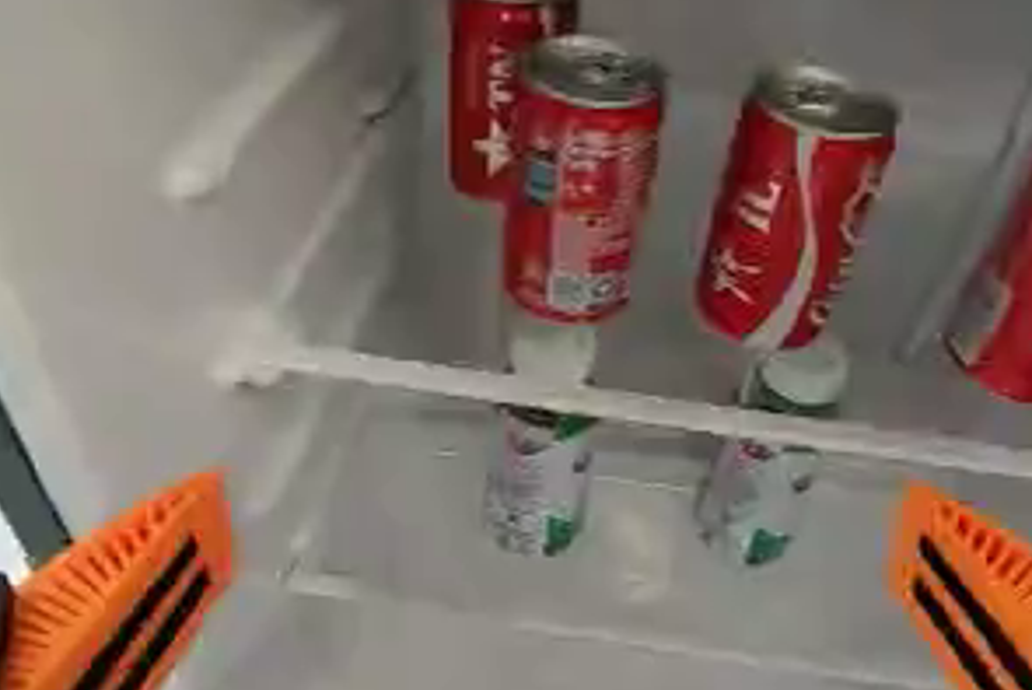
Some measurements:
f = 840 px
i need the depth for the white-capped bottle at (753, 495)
43.4 cm
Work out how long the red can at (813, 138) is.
10.8 cm
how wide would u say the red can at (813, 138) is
5.5 cm
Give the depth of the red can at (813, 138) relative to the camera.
29.1 cm
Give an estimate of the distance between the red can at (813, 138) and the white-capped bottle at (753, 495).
21.2 cm
